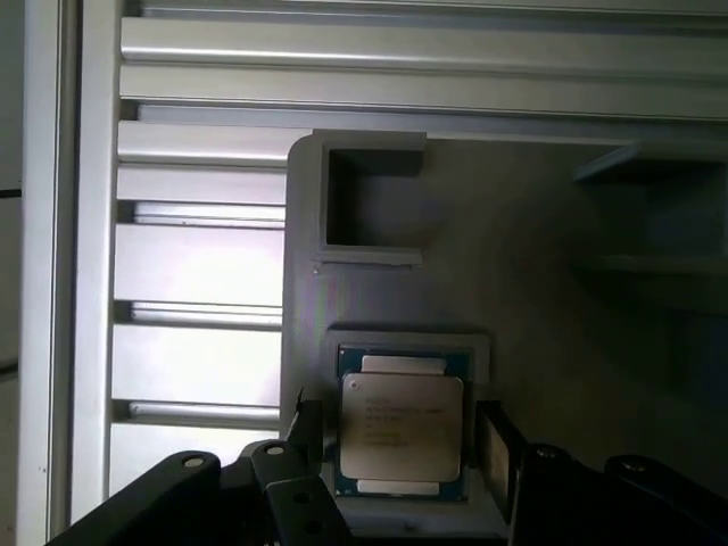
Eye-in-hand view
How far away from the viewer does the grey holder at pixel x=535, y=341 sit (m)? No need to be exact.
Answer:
I'd estimate 0.17 m.
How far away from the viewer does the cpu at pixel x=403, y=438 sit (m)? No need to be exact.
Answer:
I'd estimate 0.15 m.
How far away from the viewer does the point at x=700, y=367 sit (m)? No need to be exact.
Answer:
I'd estimate 0.15 m.
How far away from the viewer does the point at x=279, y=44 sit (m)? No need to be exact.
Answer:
I'd estimate 0.17 m.
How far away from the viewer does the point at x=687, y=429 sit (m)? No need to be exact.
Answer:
I'd estimate 0.17 m.
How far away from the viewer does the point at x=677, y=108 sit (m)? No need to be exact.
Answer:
I'd estimate 0.17 m.
